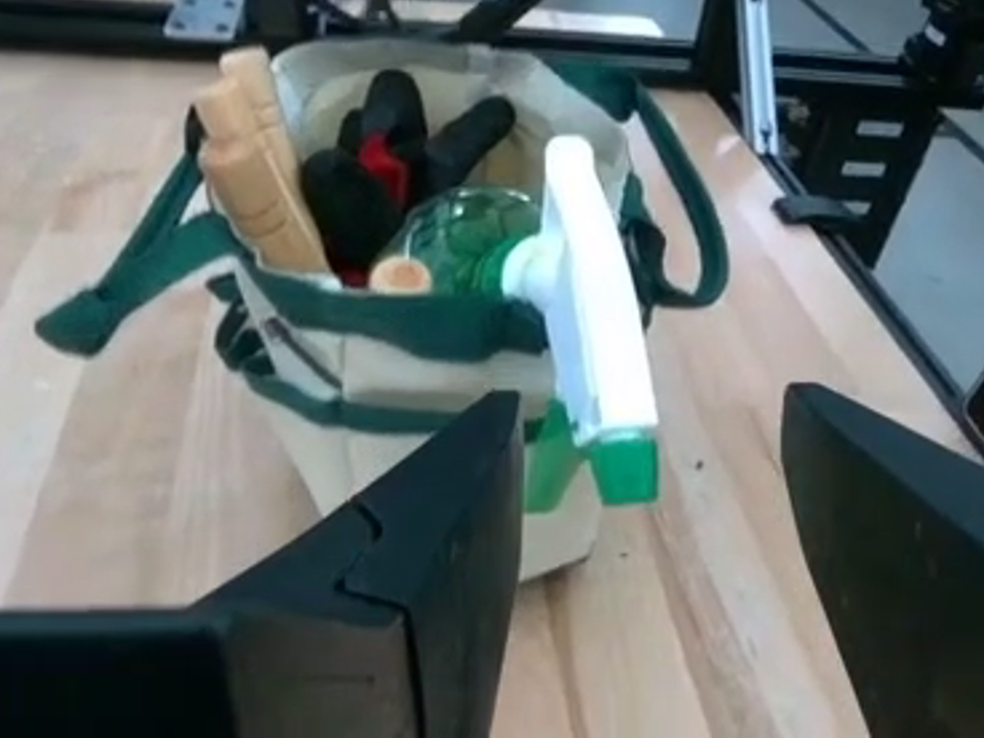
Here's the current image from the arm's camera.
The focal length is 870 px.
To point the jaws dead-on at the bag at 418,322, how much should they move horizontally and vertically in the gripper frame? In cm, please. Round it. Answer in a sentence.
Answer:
Aligning the claw with the bag at 418,322 in the gripper frame takes 5 cm left and 4 cm down.
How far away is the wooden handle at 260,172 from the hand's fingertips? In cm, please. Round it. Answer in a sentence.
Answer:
From the fingertips, the distance to the wooden handle at 260,172 comes to 16 cm.
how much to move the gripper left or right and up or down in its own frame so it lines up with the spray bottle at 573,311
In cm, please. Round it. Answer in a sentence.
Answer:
The in-plane displacement from the gripper axis to the spray bottle at 573,311 amounts to 1 cm left and 2 cm down.
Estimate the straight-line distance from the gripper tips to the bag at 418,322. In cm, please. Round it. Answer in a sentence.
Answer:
The gap from the gripper tips to the bag at 418,322 is around 13 cm.
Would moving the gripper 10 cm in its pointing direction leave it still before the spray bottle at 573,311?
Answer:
no
